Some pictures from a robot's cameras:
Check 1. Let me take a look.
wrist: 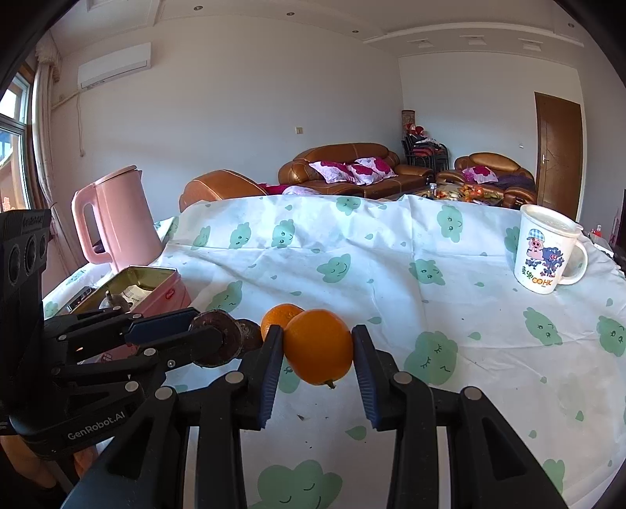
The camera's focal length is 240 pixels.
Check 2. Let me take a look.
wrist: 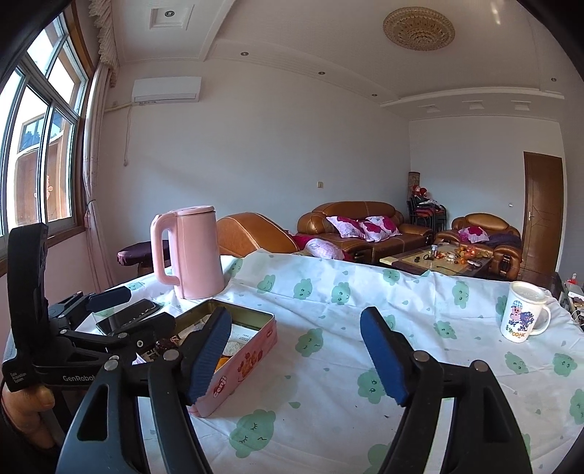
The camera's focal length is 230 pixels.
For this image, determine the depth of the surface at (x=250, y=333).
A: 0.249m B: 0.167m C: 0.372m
C: 0.372m
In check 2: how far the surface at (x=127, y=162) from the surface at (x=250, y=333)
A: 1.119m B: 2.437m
B: 2.437m
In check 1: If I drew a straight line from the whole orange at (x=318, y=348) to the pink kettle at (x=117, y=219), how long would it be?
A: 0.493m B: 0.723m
A: 0.493m
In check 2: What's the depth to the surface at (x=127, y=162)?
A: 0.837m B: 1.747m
B: 1.747m
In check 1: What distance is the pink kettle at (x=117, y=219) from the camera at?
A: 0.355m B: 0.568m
A: 0.355m
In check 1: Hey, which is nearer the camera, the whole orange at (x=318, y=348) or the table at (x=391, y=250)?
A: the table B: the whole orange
B: the whole orange
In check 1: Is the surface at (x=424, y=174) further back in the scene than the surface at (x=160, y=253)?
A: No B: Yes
B: Yes
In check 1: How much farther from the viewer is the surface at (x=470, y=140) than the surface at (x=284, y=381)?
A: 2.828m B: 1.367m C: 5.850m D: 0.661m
A: 2.828m
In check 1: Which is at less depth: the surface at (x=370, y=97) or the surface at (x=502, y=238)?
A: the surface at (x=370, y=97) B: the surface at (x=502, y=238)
B: the surface at (x=502, y=238)
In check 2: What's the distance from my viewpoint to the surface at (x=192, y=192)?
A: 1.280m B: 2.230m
B: 2.230m
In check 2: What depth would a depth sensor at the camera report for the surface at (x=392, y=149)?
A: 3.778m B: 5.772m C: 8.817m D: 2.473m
A: 3.778m
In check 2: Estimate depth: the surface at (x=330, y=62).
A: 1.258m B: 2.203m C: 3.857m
B: 2.203m
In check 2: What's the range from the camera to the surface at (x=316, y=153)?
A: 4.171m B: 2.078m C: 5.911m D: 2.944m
D: 2.944m
